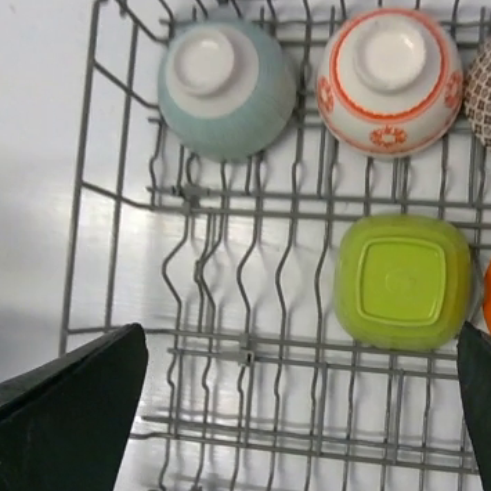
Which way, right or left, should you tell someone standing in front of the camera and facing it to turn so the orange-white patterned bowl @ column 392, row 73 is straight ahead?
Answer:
left
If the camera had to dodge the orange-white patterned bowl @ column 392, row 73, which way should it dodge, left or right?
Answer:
left
